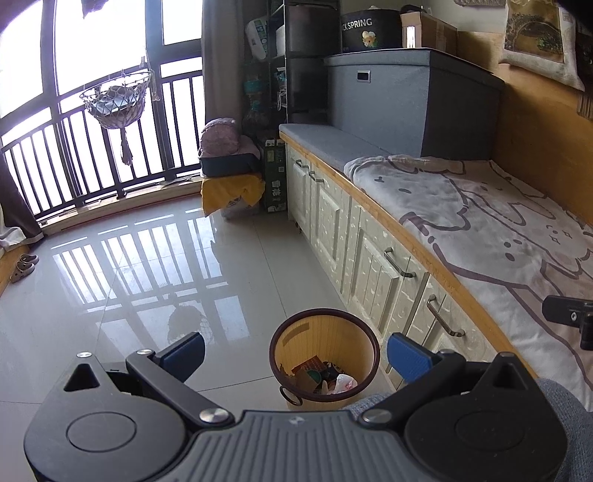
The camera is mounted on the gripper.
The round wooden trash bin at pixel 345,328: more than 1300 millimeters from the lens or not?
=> no
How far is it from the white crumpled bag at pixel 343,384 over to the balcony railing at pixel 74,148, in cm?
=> Somewhere around 226.3 centimeters.
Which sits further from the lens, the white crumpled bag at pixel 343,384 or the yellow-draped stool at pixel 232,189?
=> The yellow-draped stool is further.
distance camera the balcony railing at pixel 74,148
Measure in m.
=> That's 1.417 meters.
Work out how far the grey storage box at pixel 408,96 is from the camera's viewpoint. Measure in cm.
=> Maybe 64.9 centimeters.
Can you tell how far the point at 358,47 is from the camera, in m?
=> Its depth is about 0.858 meters.
